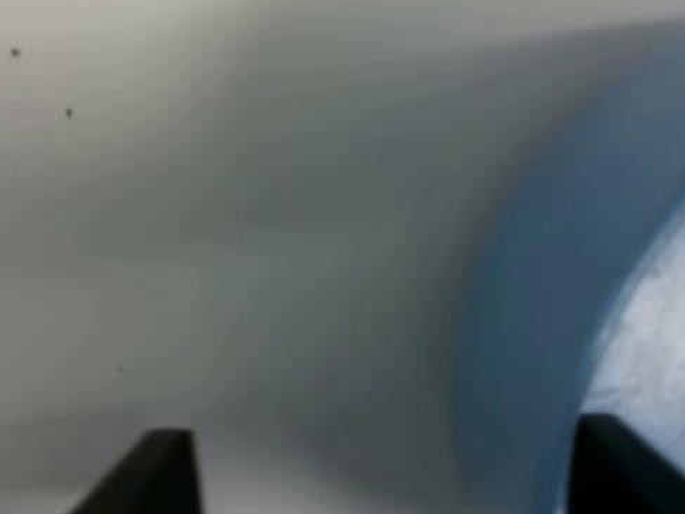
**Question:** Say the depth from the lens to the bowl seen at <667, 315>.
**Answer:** 13.8 cm

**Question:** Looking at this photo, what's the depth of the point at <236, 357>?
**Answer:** 12.4 cm

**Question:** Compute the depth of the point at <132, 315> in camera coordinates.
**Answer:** 12.1 cm

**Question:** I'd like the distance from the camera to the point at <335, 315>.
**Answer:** 12.6 cm

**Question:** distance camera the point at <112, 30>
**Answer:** 11.1 cm

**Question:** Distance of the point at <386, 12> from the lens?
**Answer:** 11.9 cm

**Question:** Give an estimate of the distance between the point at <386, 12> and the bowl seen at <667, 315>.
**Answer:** 6.6 cm

